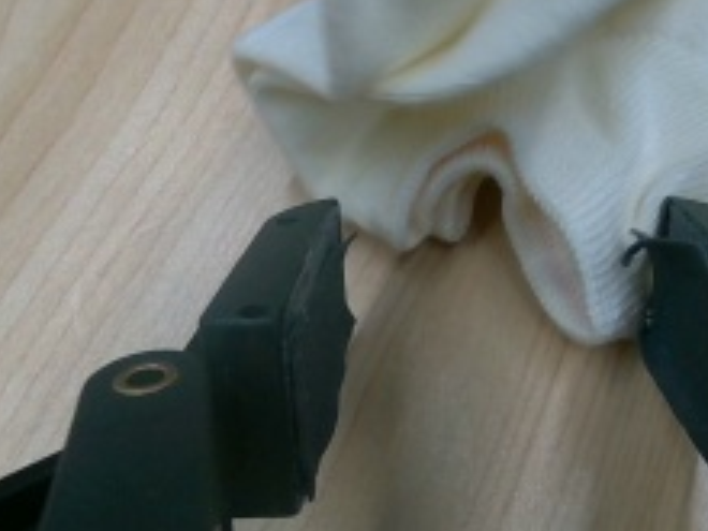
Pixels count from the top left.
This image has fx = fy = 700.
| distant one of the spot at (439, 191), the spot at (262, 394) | The spot at (439, 191). |
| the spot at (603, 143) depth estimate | 9.2 cm. |
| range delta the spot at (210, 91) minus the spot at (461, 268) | 2.5 cm. |
